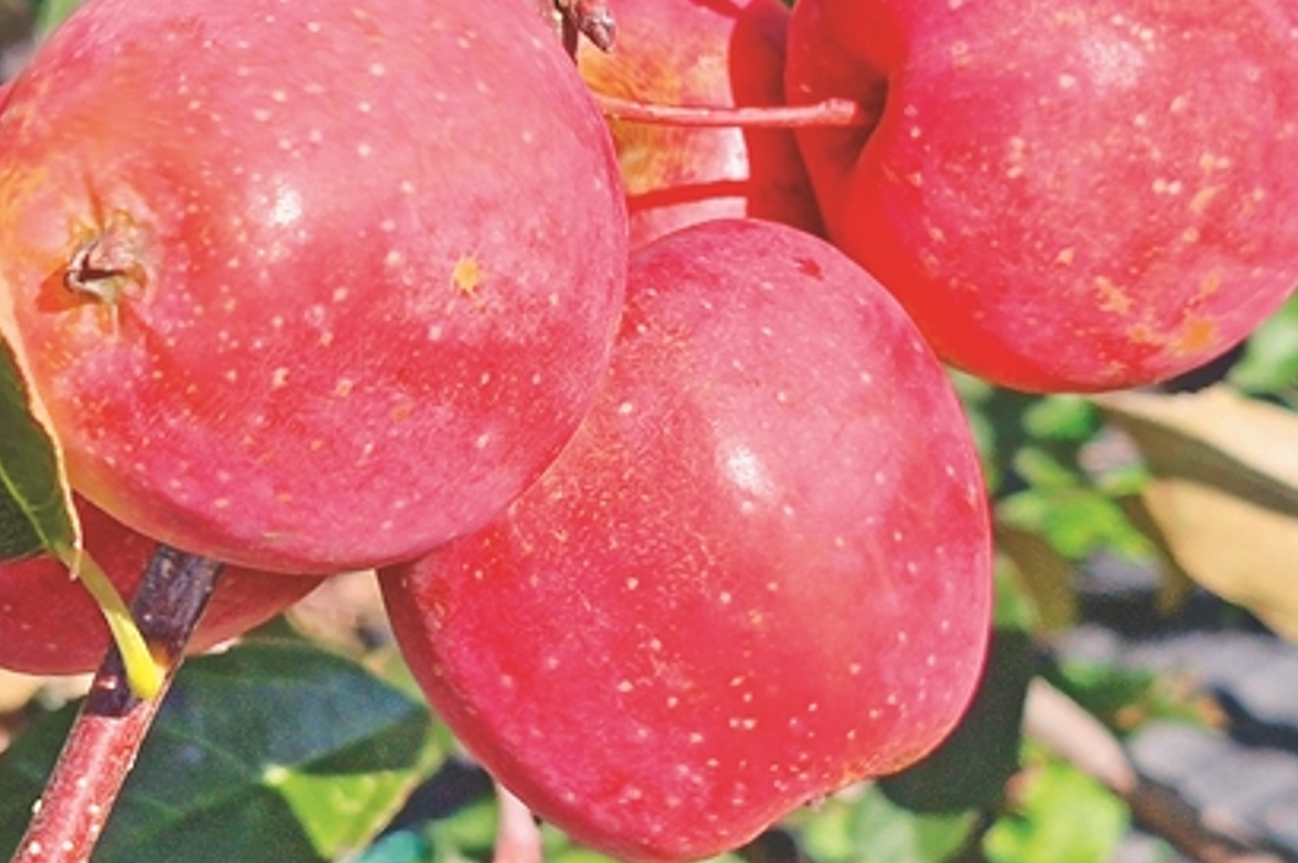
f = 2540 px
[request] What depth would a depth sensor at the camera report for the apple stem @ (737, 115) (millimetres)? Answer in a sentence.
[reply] Its depth is about 209 millimeters.
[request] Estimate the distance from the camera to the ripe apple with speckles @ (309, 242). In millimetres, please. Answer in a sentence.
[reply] The depth is 167 millimeters.
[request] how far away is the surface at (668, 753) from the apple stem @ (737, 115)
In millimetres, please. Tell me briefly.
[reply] About 52 millimeters apart.
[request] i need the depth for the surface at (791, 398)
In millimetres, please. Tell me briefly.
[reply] Looks like 200 millimeters.
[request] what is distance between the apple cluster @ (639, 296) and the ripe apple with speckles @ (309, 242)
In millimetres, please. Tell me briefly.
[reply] approx 44 millimeters
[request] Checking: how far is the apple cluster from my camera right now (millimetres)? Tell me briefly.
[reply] Estimated at 204 millimeters.
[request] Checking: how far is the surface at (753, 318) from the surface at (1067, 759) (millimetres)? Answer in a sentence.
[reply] It's about 195 millimeters.
